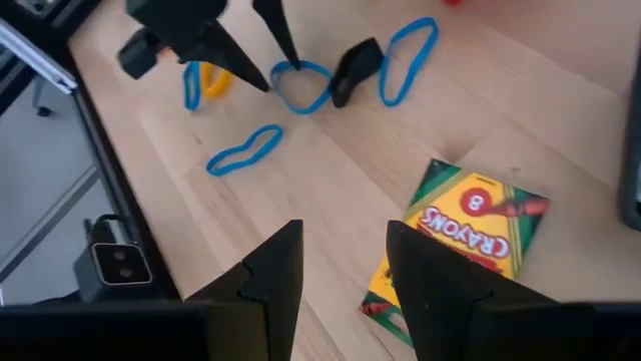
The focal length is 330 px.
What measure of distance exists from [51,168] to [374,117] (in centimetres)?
235.9

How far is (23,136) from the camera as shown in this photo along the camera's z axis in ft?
7.14

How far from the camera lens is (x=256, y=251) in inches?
3.11

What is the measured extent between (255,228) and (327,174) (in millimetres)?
74

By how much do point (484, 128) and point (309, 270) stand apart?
157 millimetres

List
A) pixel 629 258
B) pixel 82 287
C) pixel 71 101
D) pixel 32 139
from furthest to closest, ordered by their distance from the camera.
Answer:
pixel 32 139 > pixel 71 101 > pixel 82 287 > pixel 629 258

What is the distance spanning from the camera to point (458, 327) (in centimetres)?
6.4

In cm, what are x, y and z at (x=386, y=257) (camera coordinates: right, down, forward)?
(4.4, 5.1, 21.1)

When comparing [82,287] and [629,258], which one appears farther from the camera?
[82,287]

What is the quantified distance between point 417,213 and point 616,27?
171mm

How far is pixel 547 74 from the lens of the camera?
212 millimetres

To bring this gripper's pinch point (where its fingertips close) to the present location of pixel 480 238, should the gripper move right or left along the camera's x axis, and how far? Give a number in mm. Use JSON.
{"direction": "right", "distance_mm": 85}

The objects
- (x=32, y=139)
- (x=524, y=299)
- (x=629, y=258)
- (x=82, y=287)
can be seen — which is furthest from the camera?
(x=32, y=139)

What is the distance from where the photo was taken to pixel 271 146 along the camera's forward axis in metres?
0.28

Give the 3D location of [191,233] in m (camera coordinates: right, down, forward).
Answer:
(-0.116, 0.050, 0.295)

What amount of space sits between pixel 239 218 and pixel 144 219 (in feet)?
0.40

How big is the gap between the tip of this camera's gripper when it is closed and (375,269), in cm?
12.4

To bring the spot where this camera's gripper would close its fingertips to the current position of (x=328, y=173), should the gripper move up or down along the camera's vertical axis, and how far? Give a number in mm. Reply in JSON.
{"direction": "up", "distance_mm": 22}

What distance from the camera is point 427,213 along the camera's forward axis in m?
0.21

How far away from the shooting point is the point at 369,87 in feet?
0.86

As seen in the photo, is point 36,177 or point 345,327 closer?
point 345,327

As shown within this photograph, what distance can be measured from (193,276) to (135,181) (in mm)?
137

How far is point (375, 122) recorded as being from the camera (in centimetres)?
25.2

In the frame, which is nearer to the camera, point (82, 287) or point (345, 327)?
point (345, 327)

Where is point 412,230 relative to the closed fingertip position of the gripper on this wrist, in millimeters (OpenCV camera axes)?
(17, -3, -12)

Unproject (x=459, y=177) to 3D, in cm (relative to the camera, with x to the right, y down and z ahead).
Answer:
(8.9, 0.0, 20.6)

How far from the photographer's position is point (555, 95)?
0.680ft
